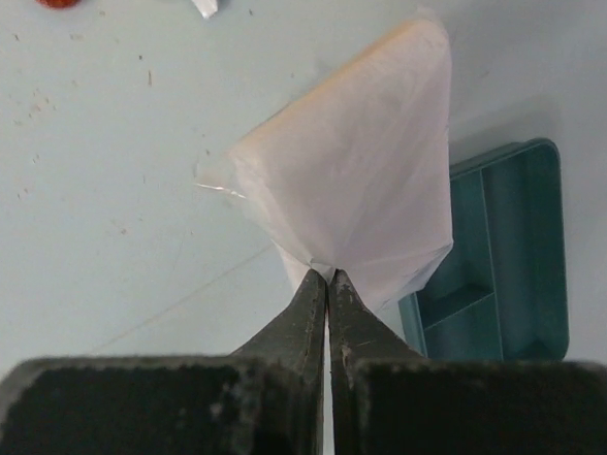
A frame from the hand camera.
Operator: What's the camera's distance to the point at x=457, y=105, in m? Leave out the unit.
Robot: 0.320
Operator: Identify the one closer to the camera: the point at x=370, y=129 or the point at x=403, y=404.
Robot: point at x=403, y=404
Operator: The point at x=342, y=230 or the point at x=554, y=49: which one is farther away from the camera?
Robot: point at x=554, y=49
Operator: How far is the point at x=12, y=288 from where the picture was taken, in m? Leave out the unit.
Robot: 0.238
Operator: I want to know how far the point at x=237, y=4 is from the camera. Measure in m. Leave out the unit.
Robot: 0.248
